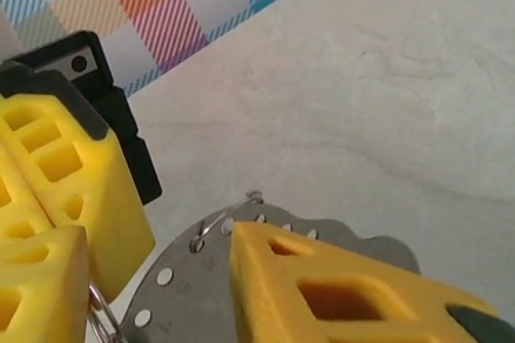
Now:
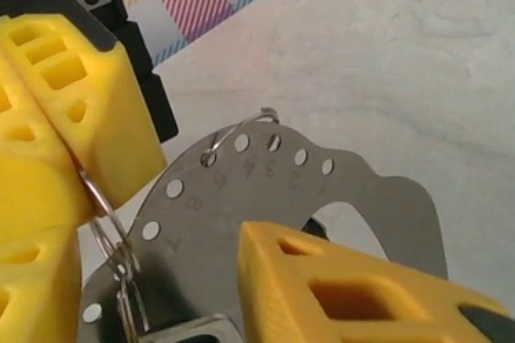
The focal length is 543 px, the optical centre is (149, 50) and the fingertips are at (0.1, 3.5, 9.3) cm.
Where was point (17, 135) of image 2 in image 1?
[17, 232]
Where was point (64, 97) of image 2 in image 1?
[60, 190]
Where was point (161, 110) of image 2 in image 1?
[144, 171]
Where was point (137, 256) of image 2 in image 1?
out of view
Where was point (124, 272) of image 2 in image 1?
out of view
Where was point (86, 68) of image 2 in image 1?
[80, 158]
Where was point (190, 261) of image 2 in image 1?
[181, 341]
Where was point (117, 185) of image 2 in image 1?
[111, 277]
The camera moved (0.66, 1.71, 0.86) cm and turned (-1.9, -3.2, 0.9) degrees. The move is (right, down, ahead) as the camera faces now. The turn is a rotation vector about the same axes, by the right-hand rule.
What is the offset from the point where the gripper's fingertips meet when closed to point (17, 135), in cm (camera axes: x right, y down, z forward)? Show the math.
In image 1: (17, 232)
Lens distortion: small
Without the rotation = (17, 232) rotated by (1.9, 3.2, -0.9) degrees = (53, 212)
Disparity in y = 212 - 135 = 77 px
Pixels from centre = 212 - 50 = 162 px
Depth = (focal length * move down - pixels from centre * move ahead) / disparity = (543 * 1.71 - 162 * 0.86) / 77 = (928.53 - 139.32) / 77 = 789.21 / 77 = 10.2 cm
Right of the camera = (x - centre x) * depth / focal length = (17 - 149) * 10.2 / 543 = -2.5 cm
Down from the camera = (y - centre y) * depth / focal length = (135 - 50) * 10.2 / 543 = 1.6 cm
Offset = (right, down, depth) - fingertips = (-2.5, 1.6, 10.2) - (0.1, 3.5, 9.3) = (-2.6, -1.9, 0.9) cm
Would the fingertips close on that exact spot? no
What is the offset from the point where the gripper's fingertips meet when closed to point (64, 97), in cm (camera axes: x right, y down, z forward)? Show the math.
In image 1: (60, 190)
Lens distortion: small
Without the rotation = (60, 190) rotated by (1.9, 3.2, -0.9) degrees = (94, 171)
Disparity in y = 171 - 97 = 74 px
Pixels from centre = 171 - 50 = 121 px
Depth = (focal length * move down - pixels from centre * move ahead) / disparity = (543 * 1.71 - 121 * 0.86) / 74 = (928.53 - 104.06) / 74 = 824.47 / 74 = 11.1 cm
Right of the camera = (x - centre x) * depth / focal length = (64 - 149) * 11.1 / 543 = -1.7 cm
Down from the camera = (y - centre y) * depth / focal length = (97 - 50) * 11.1 / 543 = 1.0 cm
Offset = (right, down, depth) - fingertips = (-1.7, 1.0, 11.1) - (0.1, 3.5, 9.3) = (-1.8, -2.5, 1.8) cm
Would the fingertips close on that exact spot? no
